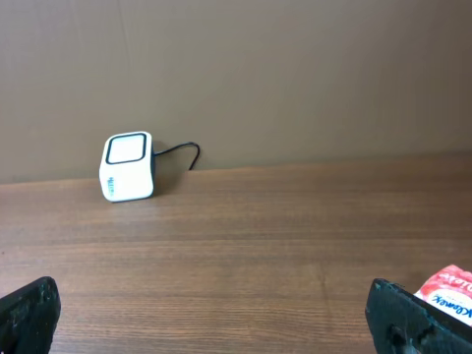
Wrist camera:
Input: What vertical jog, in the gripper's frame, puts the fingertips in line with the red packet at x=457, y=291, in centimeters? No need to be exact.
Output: 13 centimeters down.
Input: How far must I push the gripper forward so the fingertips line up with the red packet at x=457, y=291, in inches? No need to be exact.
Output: Approx. 5 inches.
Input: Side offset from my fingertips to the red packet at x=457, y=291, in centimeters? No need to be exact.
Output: 21 centimeters right.
